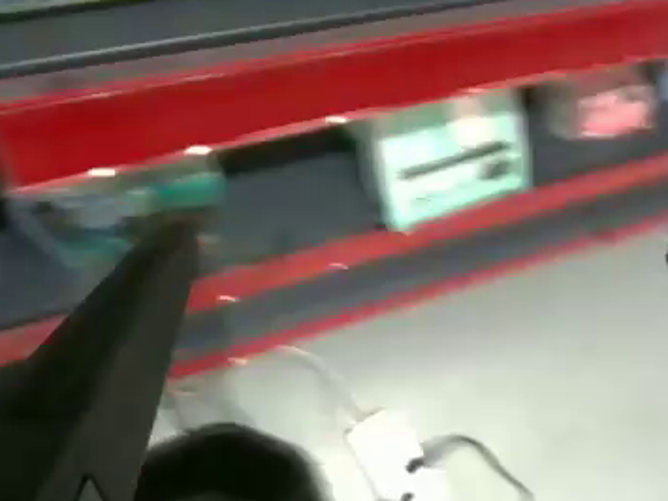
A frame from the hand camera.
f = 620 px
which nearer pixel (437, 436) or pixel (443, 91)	pixel (443, 91)
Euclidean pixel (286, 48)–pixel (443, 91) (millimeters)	78
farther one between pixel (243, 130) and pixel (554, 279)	pixel (554, 279)
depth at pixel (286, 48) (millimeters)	249
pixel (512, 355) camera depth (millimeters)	1134
